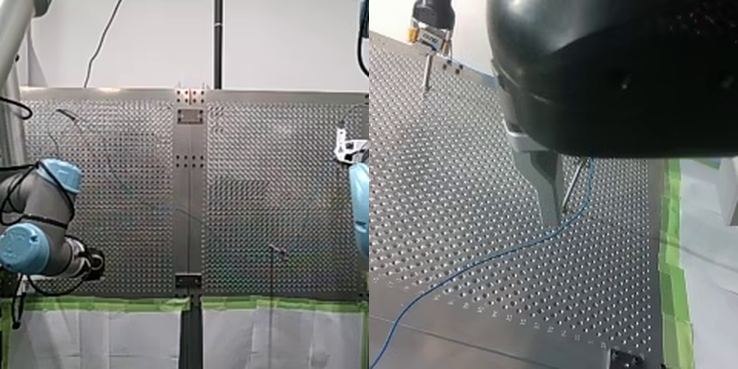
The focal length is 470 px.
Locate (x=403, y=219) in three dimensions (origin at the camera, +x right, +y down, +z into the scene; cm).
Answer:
(-22.5, 5.3, 73.8)

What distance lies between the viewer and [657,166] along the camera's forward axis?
1.09 meters

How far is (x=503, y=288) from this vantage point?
0.69 m

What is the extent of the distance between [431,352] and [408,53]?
76.5cm

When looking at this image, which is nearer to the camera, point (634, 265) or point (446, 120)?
point (634, 265)

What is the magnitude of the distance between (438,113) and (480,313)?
479mm

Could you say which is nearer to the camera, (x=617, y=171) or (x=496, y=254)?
(x=496, y=254)

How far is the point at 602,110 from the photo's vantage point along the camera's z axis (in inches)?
3.43

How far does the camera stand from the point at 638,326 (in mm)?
703

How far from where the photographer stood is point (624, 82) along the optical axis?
0.08 meters

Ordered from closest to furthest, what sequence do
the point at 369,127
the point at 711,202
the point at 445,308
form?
the point at 445,308 → the point at 369,127 → the point at 711,202

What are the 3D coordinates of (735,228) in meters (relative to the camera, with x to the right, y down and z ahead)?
(0.408, 0.098, 1.010)

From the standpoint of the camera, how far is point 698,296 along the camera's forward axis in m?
0.80

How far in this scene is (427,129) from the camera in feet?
3.04

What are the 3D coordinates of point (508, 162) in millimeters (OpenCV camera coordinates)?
(-87, -43, 925)

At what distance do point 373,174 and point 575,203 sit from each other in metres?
0.35

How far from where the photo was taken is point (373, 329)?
23.08 inches

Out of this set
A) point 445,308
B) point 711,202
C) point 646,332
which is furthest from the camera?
point 711,202

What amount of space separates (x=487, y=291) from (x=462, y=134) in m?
0.38

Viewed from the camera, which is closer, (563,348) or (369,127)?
(563,348)

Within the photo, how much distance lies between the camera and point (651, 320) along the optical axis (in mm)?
719

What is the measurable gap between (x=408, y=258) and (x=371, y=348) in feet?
0.47

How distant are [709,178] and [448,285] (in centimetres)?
72.5
